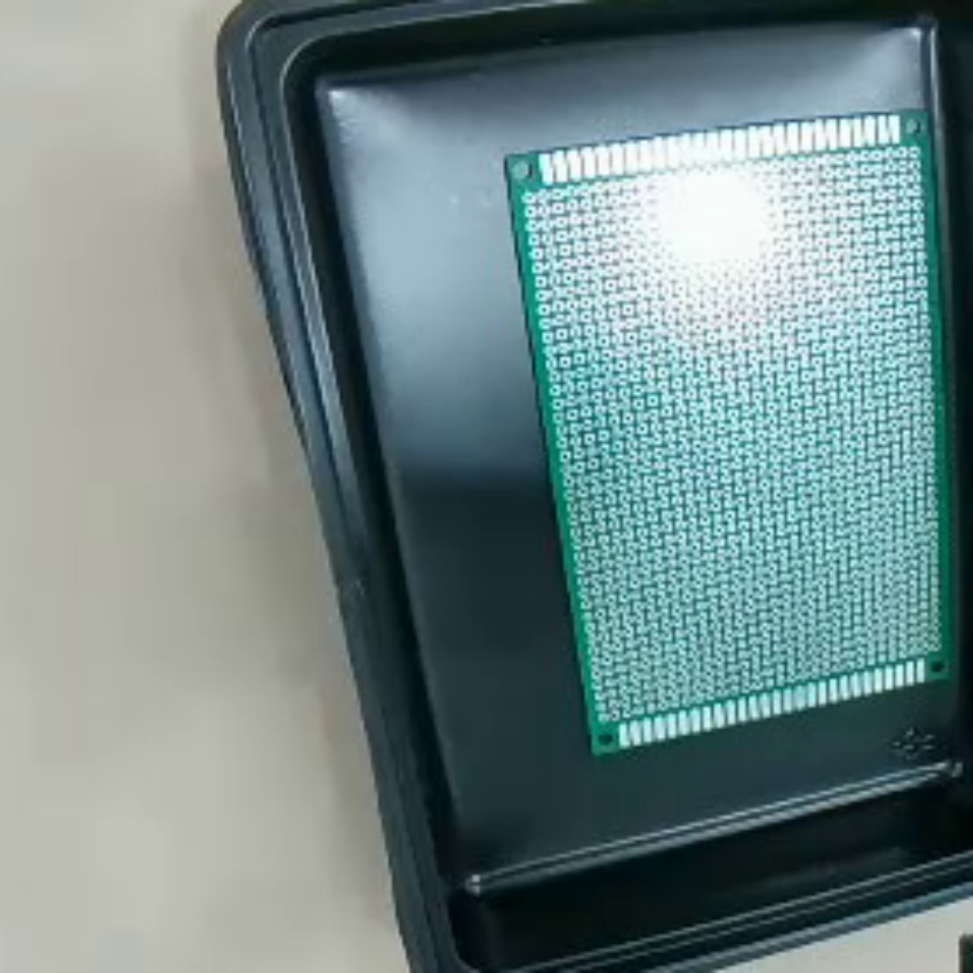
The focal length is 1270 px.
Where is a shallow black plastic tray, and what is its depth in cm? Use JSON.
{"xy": [558, 873], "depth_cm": 26.1}
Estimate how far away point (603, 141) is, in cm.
20.9
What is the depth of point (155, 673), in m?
0.225
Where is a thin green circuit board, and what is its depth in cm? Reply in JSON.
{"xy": [729, 281], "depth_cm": 22.5}
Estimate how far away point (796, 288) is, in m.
0.228
